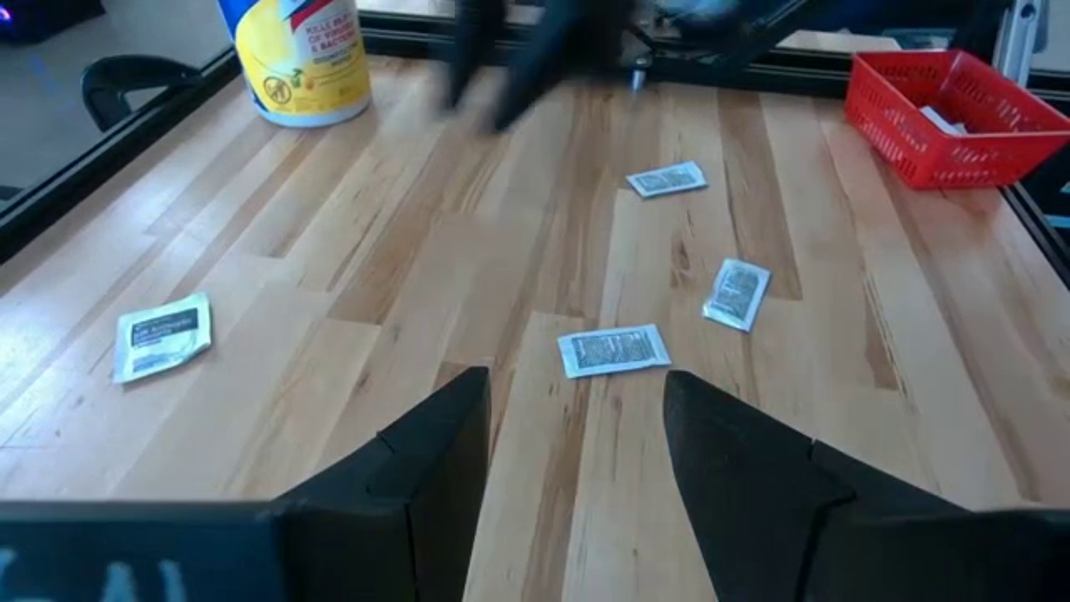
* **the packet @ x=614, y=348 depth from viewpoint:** 12.8 in
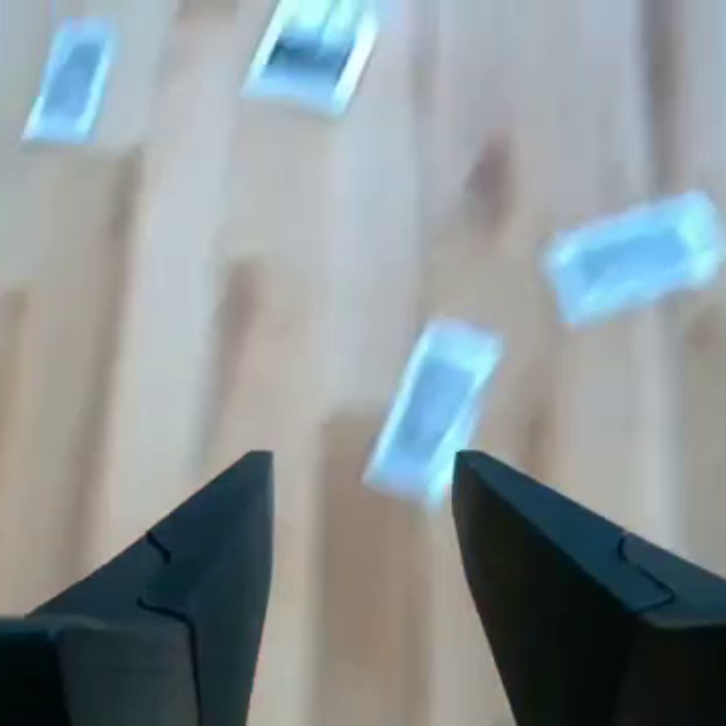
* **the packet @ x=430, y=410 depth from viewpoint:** 9.9 in
